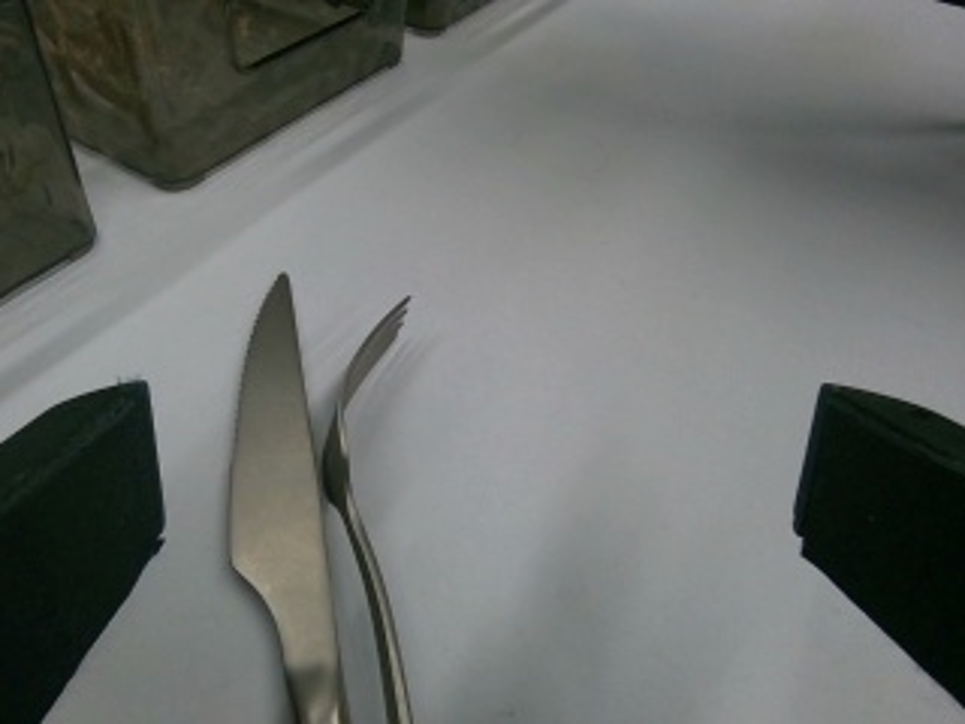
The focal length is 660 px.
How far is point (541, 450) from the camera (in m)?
0.174
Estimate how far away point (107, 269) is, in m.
0.205
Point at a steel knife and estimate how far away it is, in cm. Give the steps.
Pixel: (275, 466)
Opposite edges: (232, 509), (321, 498)
Apparent size = √((321 − 232)² + (509 − 498)²) = 90 px
Real size ≈ 2.1 cm
Depth = focal length × real size ÷ apparent size = 660 × 2.1 ÷ 90 = 15.4 cm
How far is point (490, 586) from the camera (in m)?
0.148
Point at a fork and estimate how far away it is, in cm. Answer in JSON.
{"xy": [339, 469], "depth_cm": 15.9}
